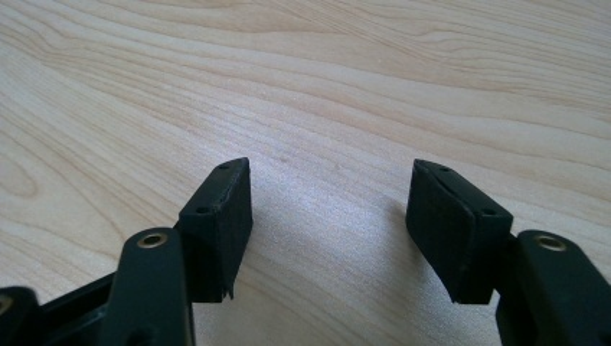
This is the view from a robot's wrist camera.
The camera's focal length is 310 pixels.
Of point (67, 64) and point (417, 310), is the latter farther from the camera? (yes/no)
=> No
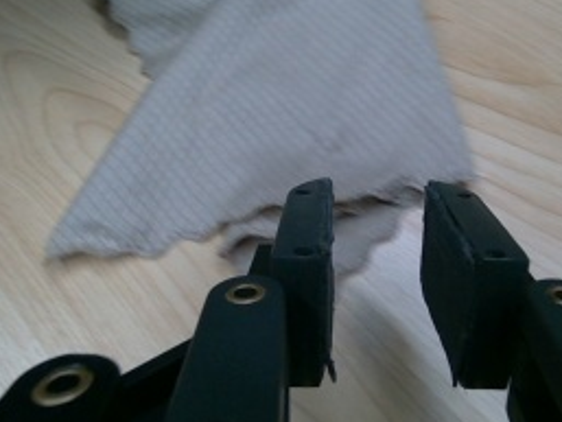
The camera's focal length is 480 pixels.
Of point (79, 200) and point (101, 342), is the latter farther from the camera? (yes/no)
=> No
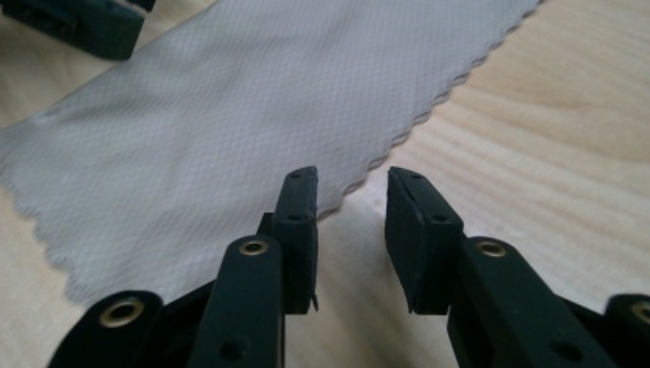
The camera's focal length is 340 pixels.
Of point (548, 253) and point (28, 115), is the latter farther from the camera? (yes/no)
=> Yes
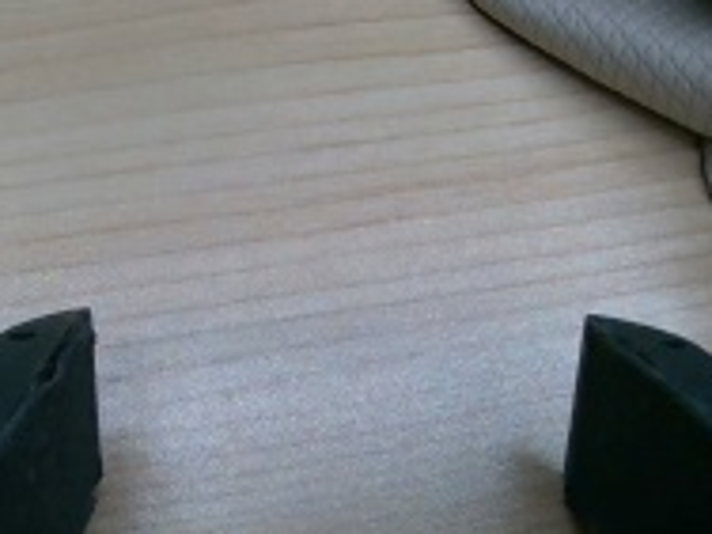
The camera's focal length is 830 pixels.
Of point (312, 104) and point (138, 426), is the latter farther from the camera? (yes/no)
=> No
